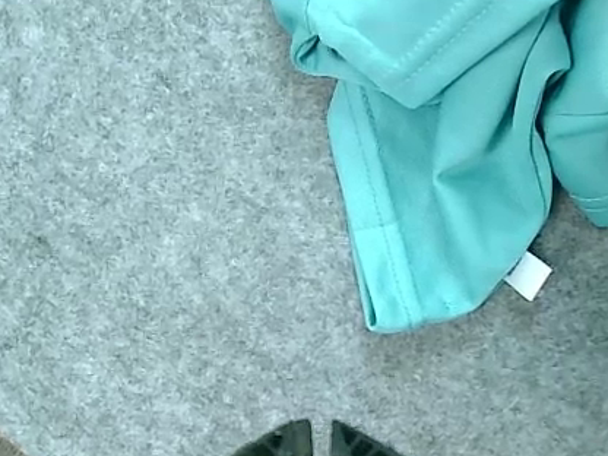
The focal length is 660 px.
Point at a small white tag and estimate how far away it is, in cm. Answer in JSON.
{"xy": [531, 274], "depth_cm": 23.4}
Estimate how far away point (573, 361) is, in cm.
25.0
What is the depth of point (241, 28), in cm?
25.1
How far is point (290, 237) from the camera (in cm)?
25.9
